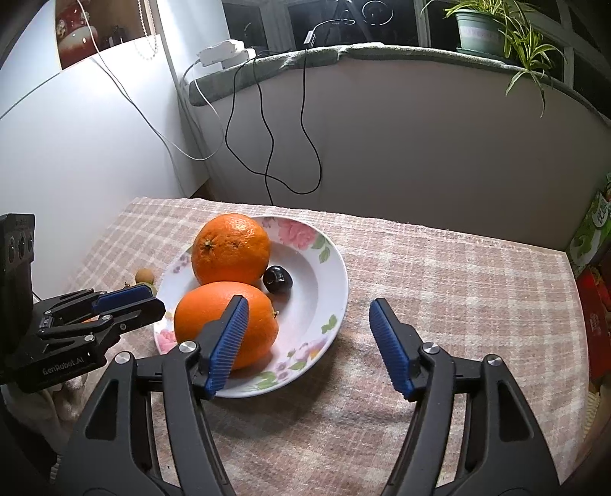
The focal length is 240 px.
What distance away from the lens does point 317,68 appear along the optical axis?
14.89 inches

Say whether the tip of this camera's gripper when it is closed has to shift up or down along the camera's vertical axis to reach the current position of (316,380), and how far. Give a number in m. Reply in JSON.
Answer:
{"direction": "down", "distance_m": 0.068}

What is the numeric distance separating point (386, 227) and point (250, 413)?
22.7cm

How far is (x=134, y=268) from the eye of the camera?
27.9 centimetres

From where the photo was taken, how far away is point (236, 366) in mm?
137

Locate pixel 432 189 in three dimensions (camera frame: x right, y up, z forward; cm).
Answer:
(29.6, 12.1, 48.8)

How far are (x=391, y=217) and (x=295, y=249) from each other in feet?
1.444

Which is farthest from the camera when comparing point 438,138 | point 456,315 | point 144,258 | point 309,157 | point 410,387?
point 309,157

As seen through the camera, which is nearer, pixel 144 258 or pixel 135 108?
pixel 144 258

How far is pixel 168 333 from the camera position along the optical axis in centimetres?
17.0

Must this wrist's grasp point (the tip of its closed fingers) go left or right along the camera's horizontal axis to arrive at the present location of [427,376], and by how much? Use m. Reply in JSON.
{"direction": "right", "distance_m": 0.040}

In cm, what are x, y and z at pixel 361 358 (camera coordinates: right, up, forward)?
(4.2, -9.0, 16.1)

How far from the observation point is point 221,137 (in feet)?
1.898

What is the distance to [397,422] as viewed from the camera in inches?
4.70

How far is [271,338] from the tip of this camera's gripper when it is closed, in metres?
0.042

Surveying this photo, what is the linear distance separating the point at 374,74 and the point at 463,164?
0.877 ft

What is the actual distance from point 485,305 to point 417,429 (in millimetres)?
183

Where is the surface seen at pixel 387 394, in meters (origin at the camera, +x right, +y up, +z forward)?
(0.058, -0.111, 0.137)

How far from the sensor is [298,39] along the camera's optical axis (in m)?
0.897

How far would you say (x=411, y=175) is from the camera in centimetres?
48.8

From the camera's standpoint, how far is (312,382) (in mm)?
154

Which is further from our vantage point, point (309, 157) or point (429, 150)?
point (309, 157)

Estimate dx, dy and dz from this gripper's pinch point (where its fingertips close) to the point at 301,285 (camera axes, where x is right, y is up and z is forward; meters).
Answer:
(-0.006, -0.003, 0.076)

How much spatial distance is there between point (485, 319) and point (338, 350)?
0.135 metres

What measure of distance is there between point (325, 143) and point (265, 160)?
0.555 ft

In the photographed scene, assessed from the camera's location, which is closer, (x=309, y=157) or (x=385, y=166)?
(x=385, y=166)

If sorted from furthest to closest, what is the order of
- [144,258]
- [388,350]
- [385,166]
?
1. [385,166]
2. [144,258]
3. [388,350]
